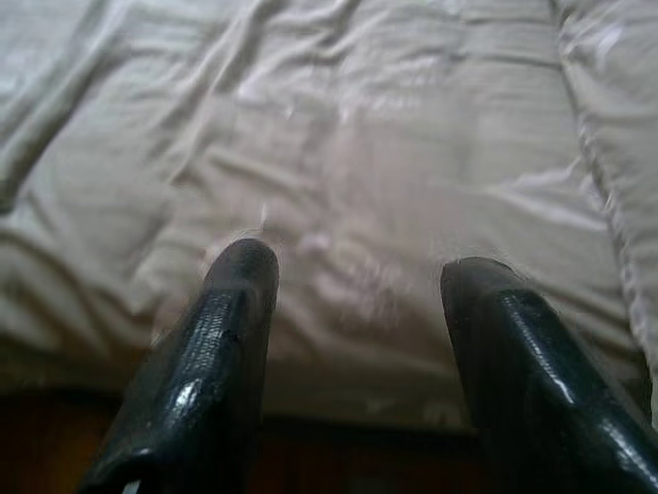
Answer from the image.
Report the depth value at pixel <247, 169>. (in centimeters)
38.5 cm
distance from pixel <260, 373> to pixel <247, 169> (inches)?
13.0 in
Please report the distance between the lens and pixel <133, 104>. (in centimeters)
42.7 cm
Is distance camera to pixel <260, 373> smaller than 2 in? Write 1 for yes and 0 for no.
0
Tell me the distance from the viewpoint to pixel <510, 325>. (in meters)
0.067 m
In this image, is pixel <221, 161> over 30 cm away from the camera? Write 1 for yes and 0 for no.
1
